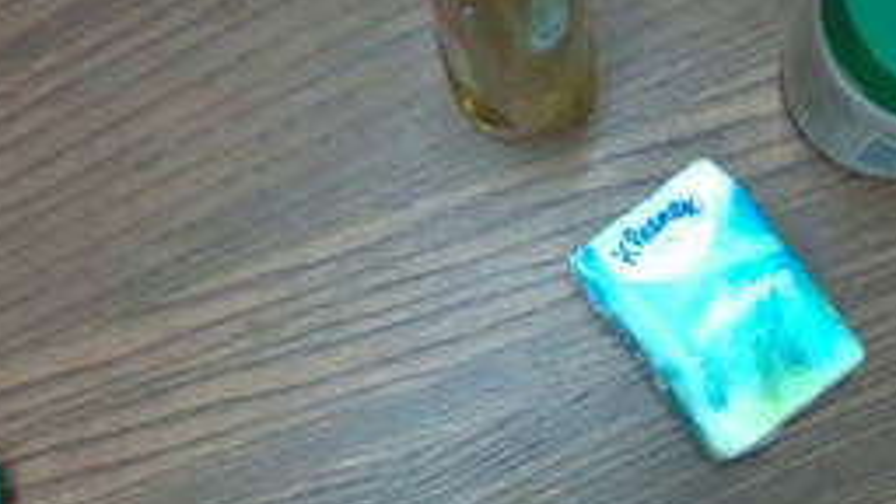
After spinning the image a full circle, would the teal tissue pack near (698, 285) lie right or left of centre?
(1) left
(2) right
2

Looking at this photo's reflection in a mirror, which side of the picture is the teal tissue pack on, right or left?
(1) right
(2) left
2

